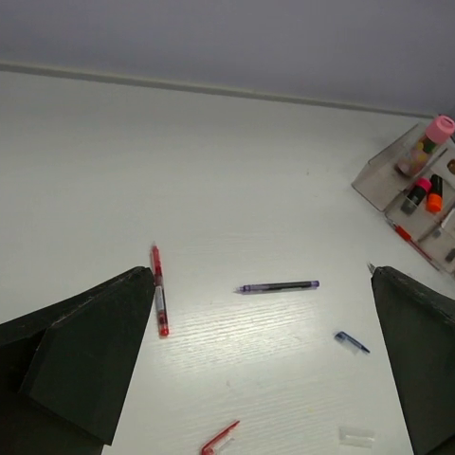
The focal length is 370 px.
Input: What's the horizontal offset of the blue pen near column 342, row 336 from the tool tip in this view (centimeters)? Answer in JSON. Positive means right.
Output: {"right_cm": 9.2}
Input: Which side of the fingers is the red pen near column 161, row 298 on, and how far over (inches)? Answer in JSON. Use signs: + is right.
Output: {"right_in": -5.0}
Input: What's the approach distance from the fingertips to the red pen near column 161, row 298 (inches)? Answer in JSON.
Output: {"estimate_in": 5.1}
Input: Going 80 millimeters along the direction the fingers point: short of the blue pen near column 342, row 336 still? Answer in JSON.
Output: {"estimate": true}
